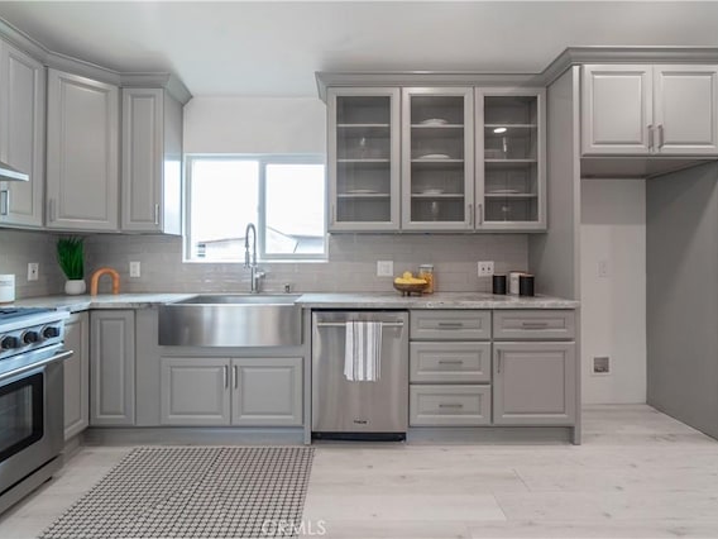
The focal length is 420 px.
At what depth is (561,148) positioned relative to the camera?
2706 mm

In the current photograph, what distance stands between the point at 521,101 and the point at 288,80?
170 cm

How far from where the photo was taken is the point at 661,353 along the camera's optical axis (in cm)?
310

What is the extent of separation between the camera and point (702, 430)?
2.71m

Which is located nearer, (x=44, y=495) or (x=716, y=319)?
(x=44, y=495)

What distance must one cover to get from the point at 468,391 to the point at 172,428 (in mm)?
1876

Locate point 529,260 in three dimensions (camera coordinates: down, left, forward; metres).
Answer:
(-0.07, -1.34, 3.26)

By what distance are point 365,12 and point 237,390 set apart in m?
2.33

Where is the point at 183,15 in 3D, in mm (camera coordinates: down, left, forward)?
(-1425, 982, 2391)

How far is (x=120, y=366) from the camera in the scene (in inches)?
103

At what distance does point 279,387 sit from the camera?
8.59 feet

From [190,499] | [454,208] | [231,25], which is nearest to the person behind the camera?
[190,499]

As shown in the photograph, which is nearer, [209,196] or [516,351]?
[516,351]

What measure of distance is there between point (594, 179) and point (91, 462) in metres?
3.94

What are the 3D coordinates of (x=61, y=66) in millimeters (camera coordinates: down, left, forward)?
(-1273, 1865, 2695)

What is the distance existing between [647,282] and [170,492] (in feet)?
11.7

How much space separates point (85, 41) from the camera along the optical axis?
8.78ft

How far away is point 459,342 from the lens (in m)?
2.59

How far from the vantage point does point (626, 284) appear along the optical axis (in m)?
3.29

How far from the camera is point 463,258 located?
10.8ft

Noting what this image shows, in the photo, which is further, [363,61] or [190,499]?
[363,61]

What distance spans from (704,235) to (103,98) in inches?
161

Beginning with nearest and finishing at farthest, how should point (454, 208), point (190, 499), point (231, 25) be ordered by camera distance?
point (190, 499) → point (231, 25) → point (454, 208)
